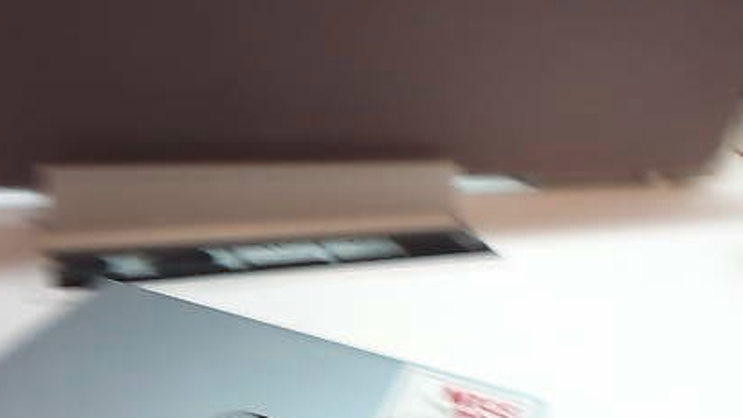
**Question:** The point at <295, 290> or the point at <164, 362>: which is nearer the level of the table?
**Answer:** The point at <295, 290>

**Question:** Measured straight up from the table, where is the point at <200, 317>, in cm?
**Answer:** 2.2 centimeters

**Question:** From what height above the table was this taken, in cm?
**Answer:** 34.1 centimeters

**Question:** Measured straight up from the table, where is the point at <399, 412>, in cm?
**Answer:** 2.1 centimeters

